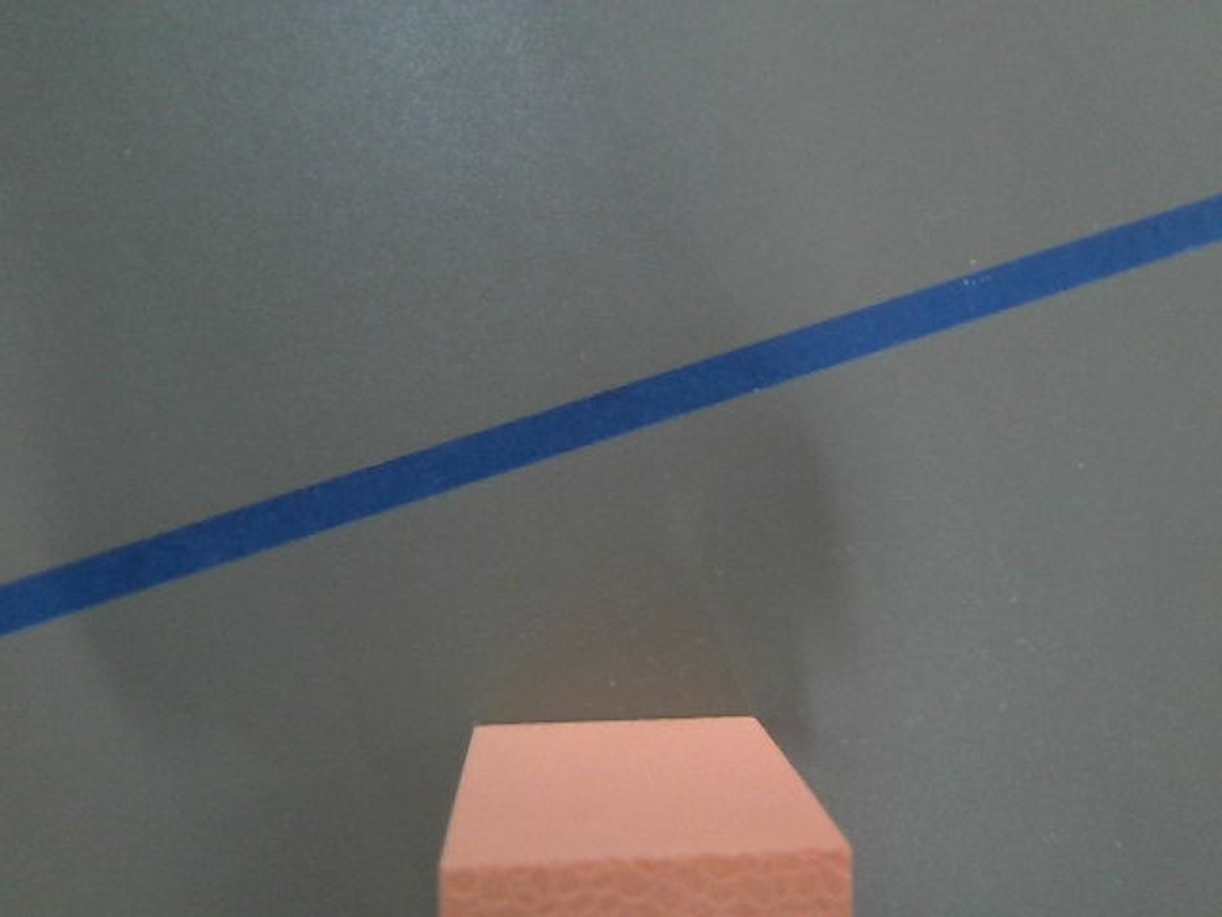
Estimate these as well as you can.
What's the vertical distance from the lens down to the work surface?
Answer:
It's 7.5 inches up.
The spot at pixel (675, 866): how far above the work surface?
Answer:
Its height is 2.7 inches.
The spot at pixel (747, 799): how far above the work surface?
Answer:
It's 1.9 inches up.
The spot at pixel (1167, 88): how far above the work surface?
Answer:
Its height is 0.0 inches.
